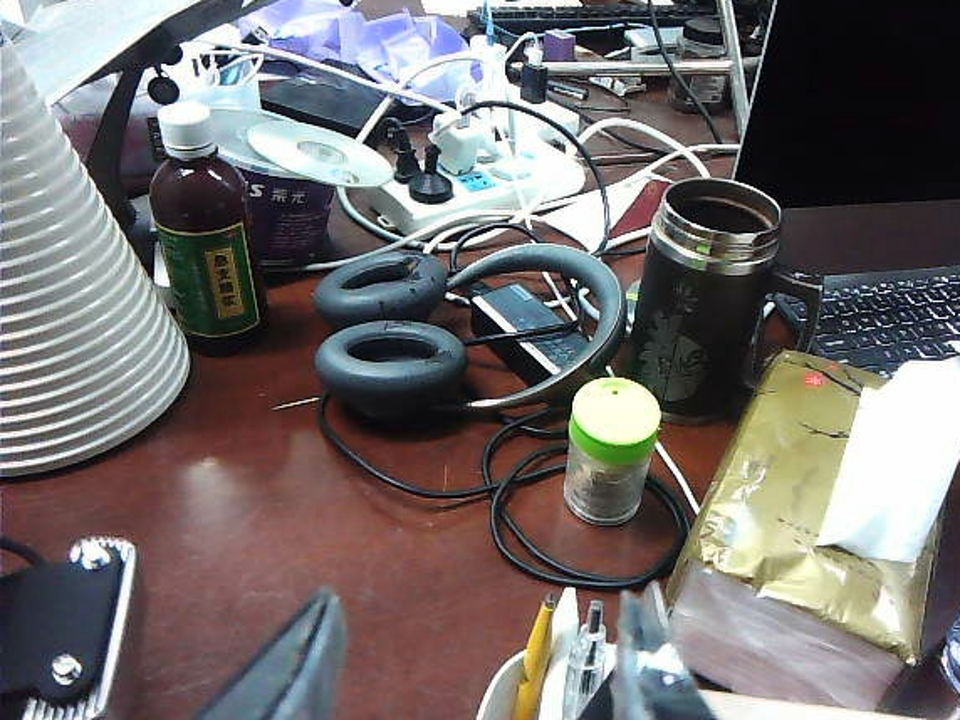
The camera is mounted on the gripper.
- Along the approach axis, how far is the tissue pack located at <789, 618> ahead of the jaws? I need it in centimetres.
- 15.6 centimetres.
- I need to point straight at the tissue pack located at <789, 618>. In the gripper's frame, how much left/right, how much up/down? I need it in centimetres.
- 11.1 centimetres to the right; 20.6 centimetres down.
